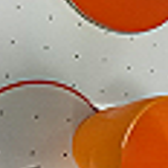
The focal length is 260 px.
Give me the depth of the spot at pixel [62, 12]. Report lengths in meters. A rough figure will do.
The camera is 0.20 m from the spot at pixel [62, 12].
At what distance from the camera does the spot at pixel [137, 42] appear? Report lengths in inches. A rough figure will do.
Roughly 9 in.
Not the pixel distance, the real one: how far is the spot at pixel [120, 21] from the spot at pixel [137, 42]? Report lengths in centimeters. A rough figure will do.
Straight line: 3 cm.
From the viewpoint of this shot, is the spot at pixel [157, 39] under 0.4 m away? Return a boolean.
True
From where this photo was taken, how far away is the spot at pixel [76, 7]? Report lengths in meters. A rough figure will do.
Roughly 0.20 m.
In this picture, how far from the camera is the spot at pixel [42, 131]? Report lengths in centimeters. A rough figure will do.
About 19 cm.
